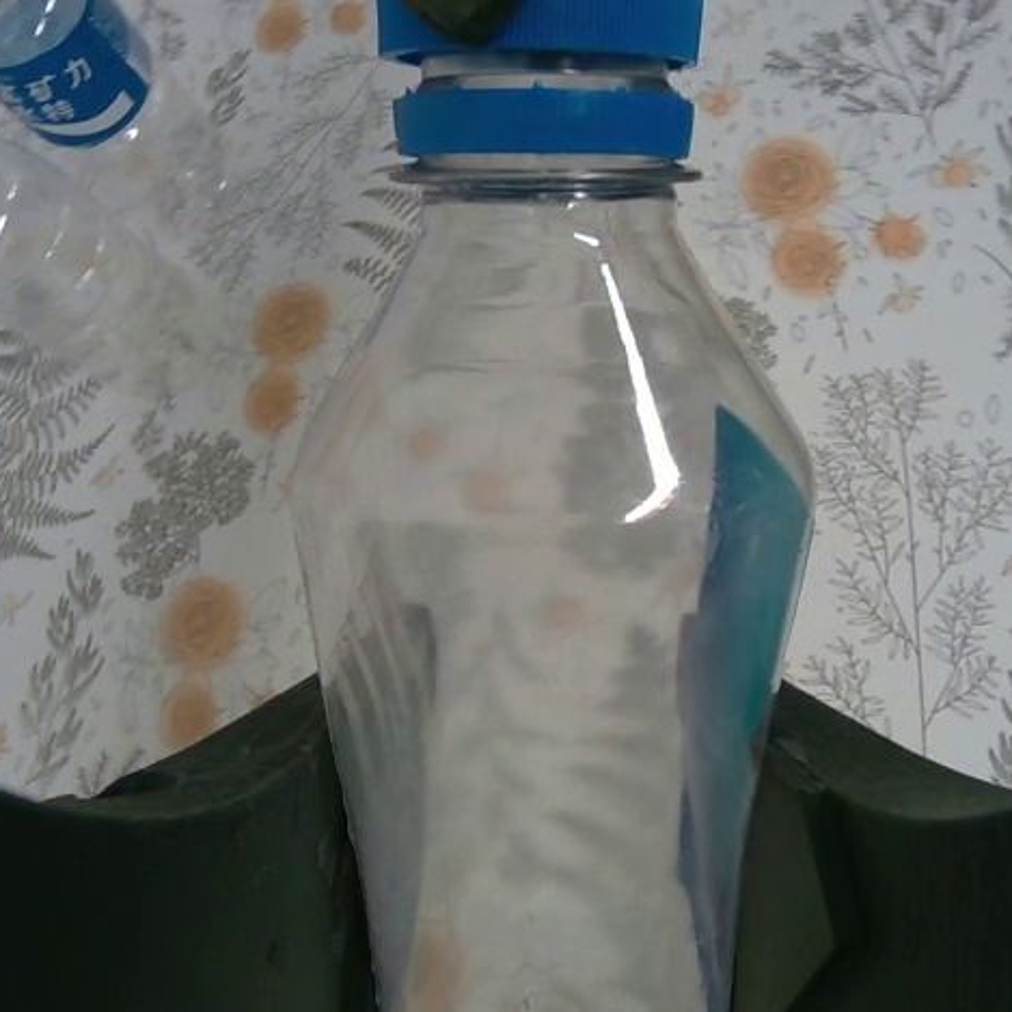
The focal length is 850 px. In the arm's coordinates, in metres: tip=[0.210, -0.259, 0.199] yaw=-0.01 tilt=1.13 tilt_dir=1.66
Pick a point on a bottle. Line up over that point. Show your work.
Bottle: at (557, 648)
Where the gripper would land: (555, 626)
Offset right in the picture: about 0.016 m
Offset up in the picture: about -0.011 m
Picture right, in the arm's axes = (cos(yaw), sin(yaw)) = (cos(-0.01), sin(-0.01)) = (1.000, -0.010)
Picture up, in the arm's axes = (-sin(yaw), cos(yaw)) = (0.010, 1.000)
Move = offset right * picture right + offset up * picture up = 0.016 * (1.000, -0.010) + (-0.011) * (0.010, 1.000) = (0.016, -0.011) m
Goal = tip + move = (0.210, -0.259) + (0.016, -0.011) = (0.226, -0.270) m
Distance to move = sqrt(0.016^2 + (-0.011)^2) = 0.019 m
Lined up to begin with (within 0.02 m)? 0.019 < 0.02, so yes
